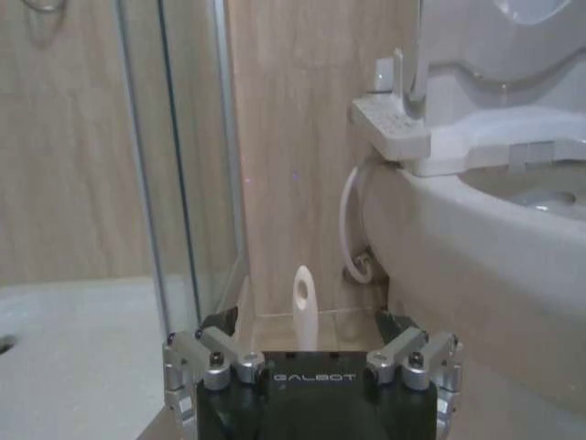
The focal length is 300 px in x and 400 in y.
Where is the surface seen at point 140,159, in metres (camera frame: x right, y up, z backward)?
(-0.237, 0.076, -0.460)

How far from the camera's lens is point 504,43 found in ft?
1.684

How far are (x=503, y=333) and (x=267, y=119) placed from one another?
2.267 feet

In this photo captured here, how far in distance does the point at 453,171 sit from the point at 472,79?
0.140 m

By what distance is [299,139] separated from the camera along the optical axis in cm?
87.5

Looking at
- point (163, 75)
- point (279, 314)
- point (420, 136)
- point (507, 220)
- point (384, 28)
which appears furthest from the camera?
point (279, 314)

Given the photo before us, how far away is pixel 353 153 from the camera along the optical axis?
2.915ft

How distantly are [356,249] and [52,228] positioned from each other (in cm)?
93.5

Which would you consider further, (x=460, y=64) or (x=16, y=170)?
(x=16, y=170)

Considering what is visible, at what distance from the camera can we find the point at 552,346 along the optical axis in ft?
1.097

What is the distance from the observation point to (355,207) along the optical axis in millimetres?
772

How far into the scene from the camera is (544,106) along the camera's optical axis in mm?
552

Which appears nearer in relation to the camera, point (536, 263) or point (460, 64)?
point (536, 263)

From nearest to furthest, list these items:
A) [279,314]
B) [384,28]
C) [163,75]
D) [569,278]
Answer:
1. [569,278]
2. [163,75]
3. [384,28]
4. [279,314]

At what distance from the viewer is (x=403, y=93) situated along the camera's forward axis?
598 mm

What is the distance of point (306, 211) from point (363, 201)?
219mm

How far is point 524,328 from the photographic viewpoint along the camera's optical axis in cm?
35.4

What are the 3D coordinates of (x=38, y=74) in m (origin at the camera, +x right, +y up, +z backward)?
(-0.737, 0.326, -0.861)

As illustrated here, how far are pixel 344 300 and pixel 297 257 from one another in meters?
0.196

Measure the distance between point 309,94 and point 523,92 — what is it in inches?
19.74

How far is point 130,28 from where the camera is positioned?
0.435 m

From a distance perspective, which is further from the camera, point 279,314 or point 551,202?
point 279,314

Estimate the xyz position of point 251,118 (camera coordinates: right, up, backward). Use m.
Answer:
(-0.125, 0.234, -0.876)
